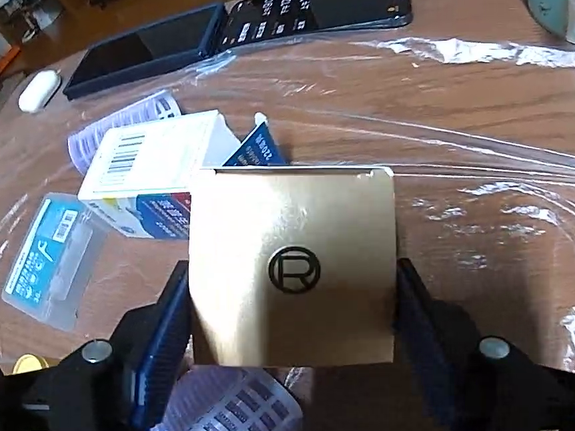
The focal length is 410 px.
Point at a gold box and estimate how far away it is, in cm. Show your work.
Location: (293, 264)
Edge pixels: (189, 266), (395, 266)
Span in pixels = 395 - 189 = 206 px
True span ≈ 5.6 cm
Distance from the camera = focal length * true span / span in pixels = 410 * 5.6 / 206 = 11.1 cm
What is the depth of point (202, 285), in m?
0.107
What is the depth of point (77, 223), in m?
0.211
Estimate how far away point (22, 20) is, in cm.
160.9
